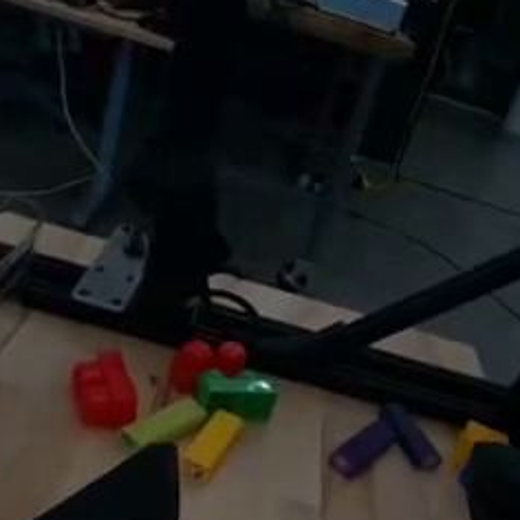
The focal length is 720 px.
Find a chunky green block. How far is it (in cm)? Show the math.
Pixel: (245, 395)
Edges: (199, 395), (276, 395)
Apparent size = 276 - 199 = 77 px
Physical size ≈ 6.4 cm
Distance from the camera = focal length * physical size / apparent size = 720 * 6.4 / 77 = 59.8 cm
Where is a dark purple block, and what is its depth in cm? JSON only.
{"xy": [366, 446], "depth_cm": 61.1}
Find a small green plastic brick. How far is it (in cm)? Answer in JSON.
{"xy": [181, 417], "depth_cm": 56.2}
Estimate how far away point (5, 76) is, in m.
3.624
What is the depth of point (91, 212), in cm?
289.5
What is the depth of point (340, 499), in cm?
55.8
